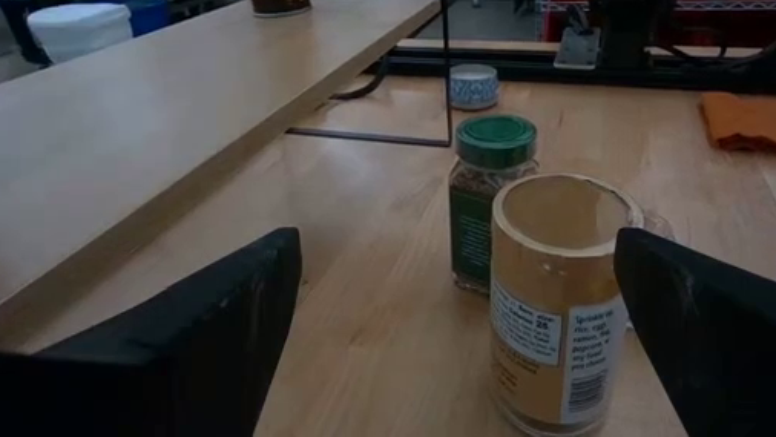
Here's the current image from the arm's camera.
Q: How deep is the tan canister located at [563, 299] relative to the fingertips, in the gripper's pointing direction? Tell me briefly.
A: 6.2 cm forward.
Q: Left of the end effector or right of it, where's the tan canister located at [563, 299]? Tell me briefly.
A: Pretty sure it's right.
Q: In the tool frame, what's the up/down move from the current aim to the tan canister located at [563, 299]? Tell me briefly.
A: Roughly 5.5 cm down.
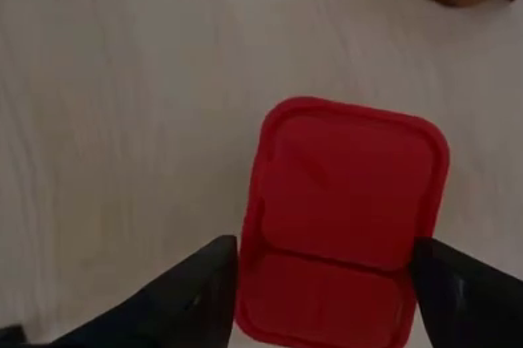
Q: In the tool frame, what's the up/down move from the current aim to the red tin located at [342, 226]? Tell me briefly.
A: Roughly 0.8 cm up.
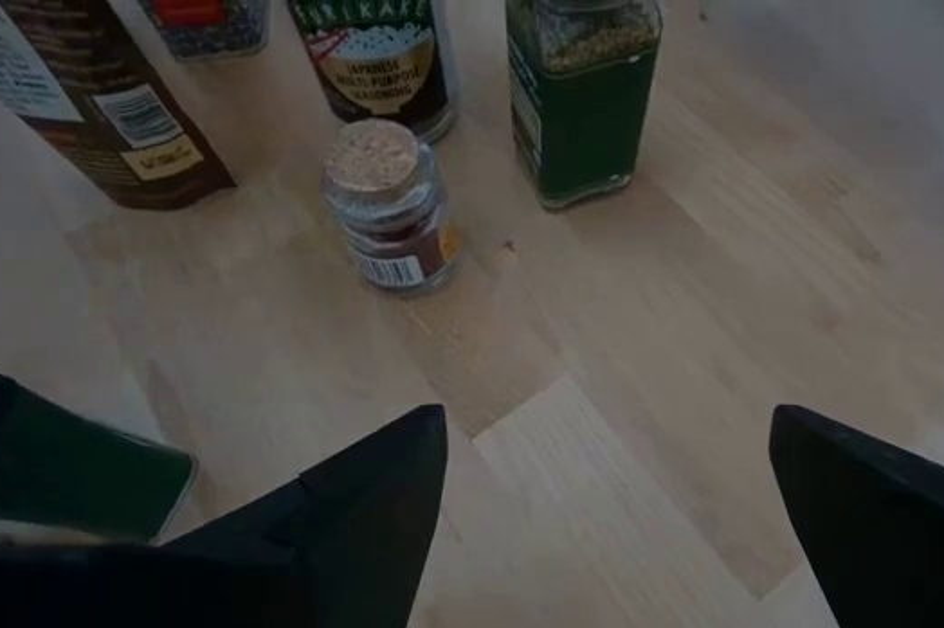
Q: In the tool frame, what's the up/down move from the current aim to the cork-topped jar located at [391, 206]? Tell me briefly.
A: Roughly 2.6 cm up.
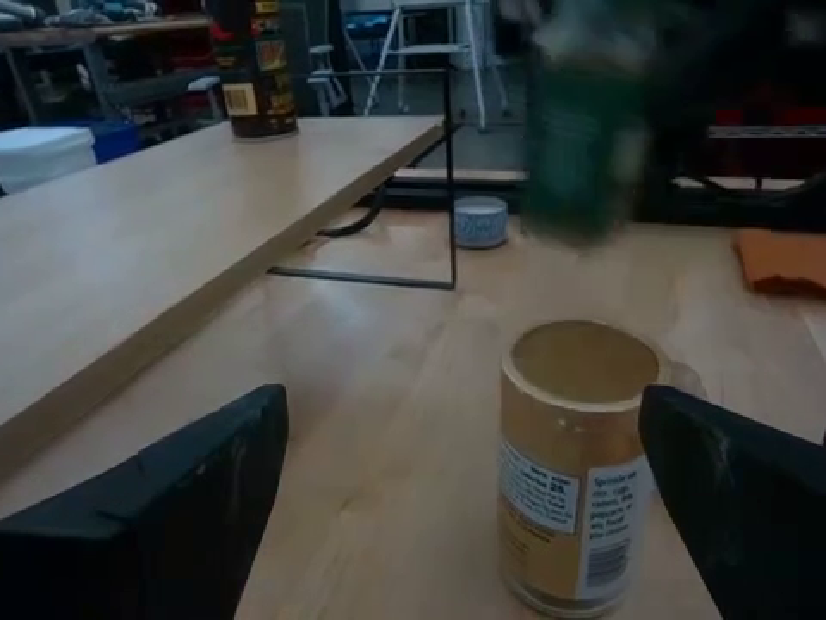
Q: In the tool frame, what's the up/down move from the current aim to the tan canister located at [577, 465]? Tell me briefly.
A: Roughly 5.6 cm down.
